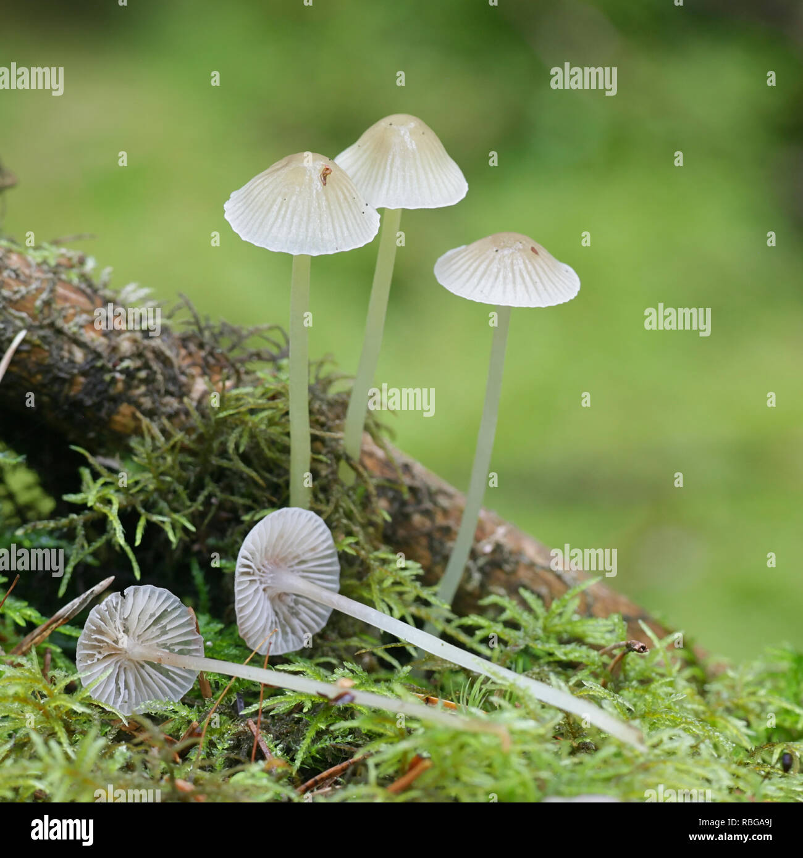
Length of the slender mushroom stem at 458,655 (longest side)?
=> I'd put the slender mushroom stem at 458,655 at 0.051 m.
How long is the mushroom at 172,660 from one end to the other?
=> 0.055 m.
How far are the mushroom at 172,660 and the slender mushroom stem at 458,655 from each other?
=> approx 0.036 m
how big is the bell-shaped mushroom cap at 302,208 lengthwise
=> 0.020 m, roughly.
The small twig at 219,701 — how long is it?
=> Best guess, 0.020 m.
